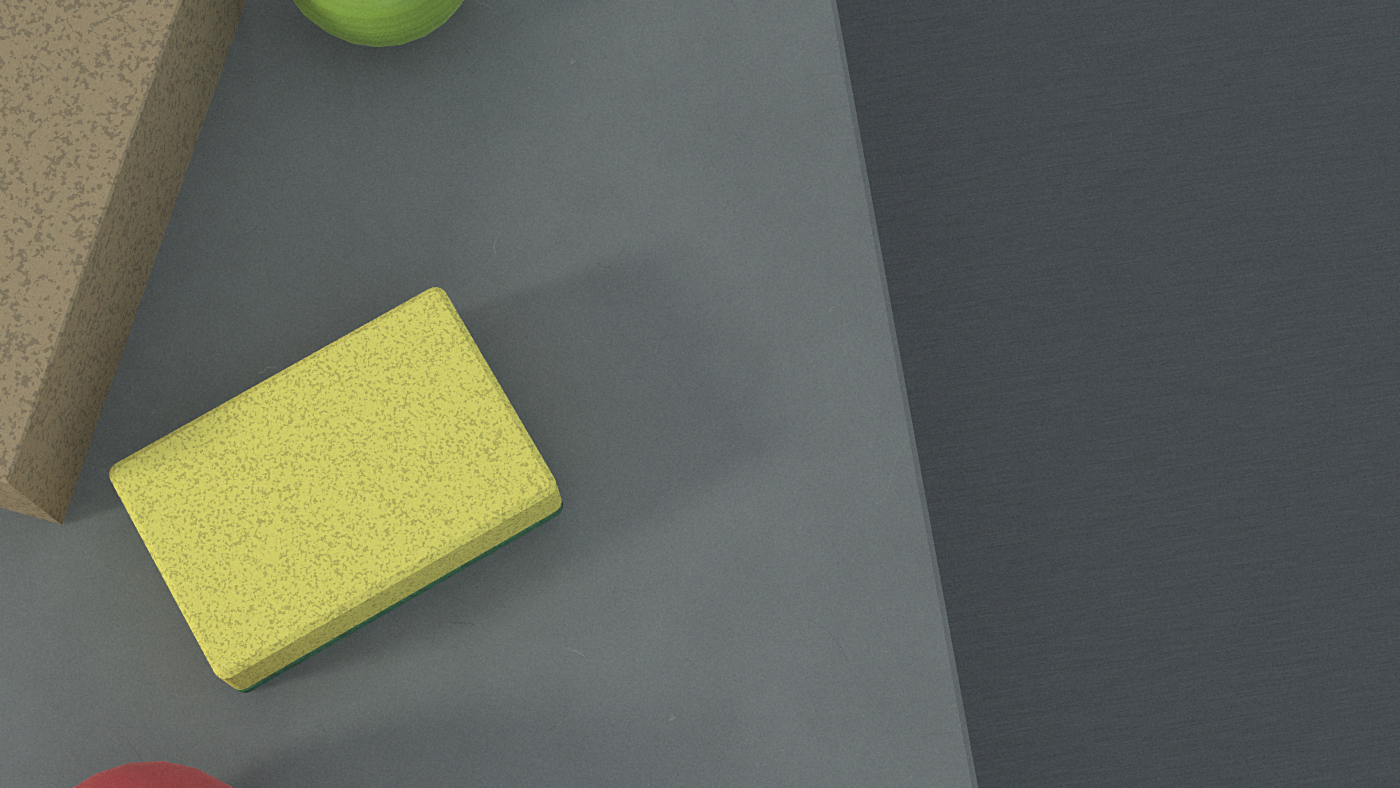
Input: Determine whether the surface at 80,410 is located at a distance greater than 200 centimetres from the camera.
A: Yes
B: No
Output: B
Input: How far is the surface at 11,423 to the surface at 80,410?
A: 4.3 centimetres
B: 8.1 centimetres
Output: A
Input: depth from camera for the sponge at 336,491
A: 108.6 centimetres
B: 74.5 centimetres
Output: B
